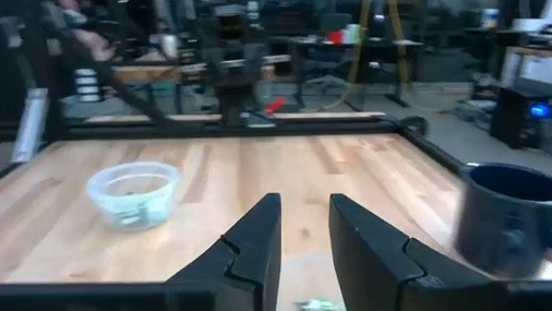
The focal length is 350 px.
closer to camera (the black mug at column 512, row 219 vs the point at column 376, row 236) = point at column 376, row 236
measured depth of the point at column 23, row 159 (cm) = 62.5
depth of the point at column 530, row 266 (cm) = 34.2
Euclidean the point at column 376, row 236–the black mug at column 512, row 219 (cm) = 32.4
sensor-to-point at column 9, row 272 distance (cm) = 35.4
farther one between the point at column 75, row 249 and the point at column 503, row 44 = point at column 503, row 44
